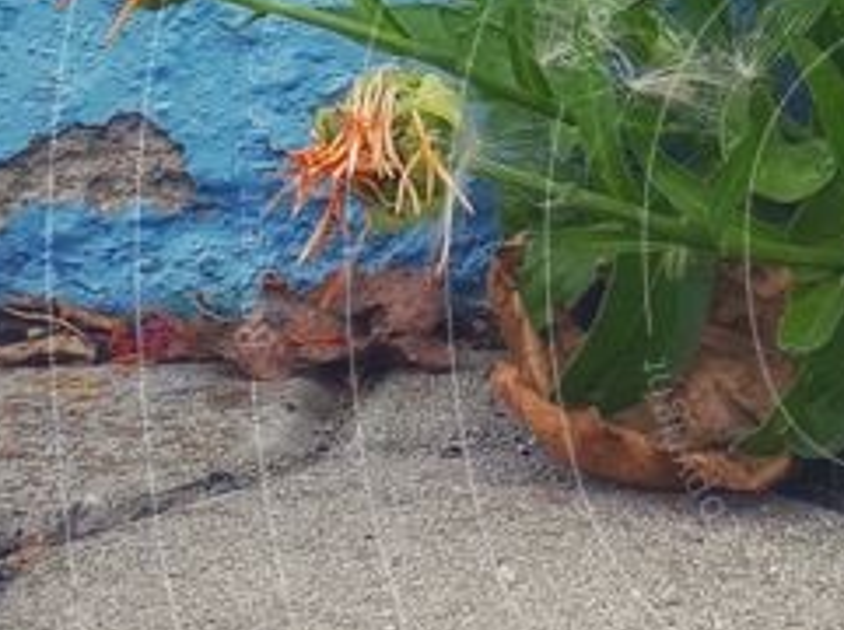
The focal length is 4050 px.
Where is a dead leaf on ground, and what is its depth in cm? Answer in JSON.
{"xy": [670, 414], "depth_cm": 93.8}
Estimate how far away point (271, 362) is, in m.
1.02
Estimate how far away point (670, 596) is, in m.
0.88
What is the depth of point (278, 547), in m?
0.91
